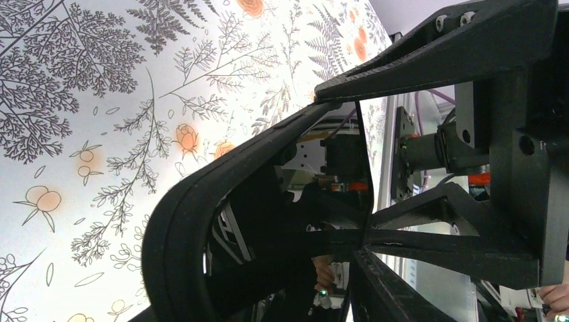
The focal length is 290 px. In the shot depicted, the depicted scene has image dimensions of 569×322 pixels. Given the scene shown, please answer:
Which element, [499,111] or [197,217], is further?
[499,111]

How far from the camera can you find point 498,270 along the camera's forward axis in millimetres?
128

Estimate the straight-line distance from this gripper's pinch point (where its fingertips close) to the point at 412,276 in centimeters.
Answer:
47.0

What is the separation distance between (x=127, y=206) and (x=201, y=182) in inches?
5.38

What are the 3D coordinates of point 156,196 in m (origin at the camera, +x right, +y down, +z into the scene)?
(-0.087, 0.024, 0.193)

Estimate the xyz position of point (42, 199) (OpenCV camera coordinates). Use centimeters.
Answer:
(-12.6, 2.0, 14.9)

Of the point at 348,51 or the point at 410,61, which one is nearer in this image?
the point at 410,61

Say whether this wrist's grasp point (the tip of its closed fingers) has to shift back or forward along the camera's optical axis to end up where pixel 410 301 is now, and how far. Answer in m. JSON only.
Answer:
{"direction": "back", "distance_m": 0.036}

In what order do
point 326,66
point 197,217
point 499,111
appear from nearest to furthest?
1. point 197,217
2. point 499,111
3. point 326,66

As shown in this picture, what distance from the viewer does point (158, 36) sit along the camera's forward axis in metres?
0.213

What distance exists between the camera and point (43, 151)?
0.500 feet

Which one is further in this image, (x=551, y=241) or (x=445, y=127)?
(x=445, y=127)

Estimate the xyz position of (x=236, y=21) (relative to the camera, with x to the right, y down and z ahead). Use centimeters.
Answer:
(-4.7, -13.4, 27.8)

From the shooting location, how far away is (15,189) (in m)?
0.142

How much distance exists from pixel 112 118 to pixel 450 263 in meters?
0.205

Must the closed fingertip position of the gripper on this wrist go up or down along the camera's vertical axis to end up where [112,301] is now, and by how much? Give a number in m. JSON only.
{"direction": "down", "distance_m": 0.046}

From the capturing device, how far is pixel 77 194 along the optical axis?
16.1 cm

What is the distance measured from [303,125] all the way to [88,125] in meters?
0.137

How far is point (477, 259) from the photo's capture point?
0.129 m

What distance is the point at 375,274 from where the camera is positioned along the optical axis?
7.1 centimetres

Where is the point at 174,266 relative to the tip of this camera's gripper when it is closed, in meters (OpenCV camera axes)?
(-0.023, -0.014, -0.040)

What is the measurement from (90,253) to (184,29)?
0.570 feet

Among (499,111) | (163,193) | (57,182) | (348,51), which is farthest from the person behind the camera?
(348,51)

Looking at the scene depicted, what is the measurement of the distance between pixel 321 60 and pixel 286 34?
7.0 cm

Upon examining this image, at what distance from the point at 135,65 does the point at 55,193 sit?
9.6cm

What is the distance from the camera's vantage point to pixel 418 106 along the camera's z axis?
25.88 inches

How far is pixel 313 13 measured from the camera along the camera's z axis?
389 mm
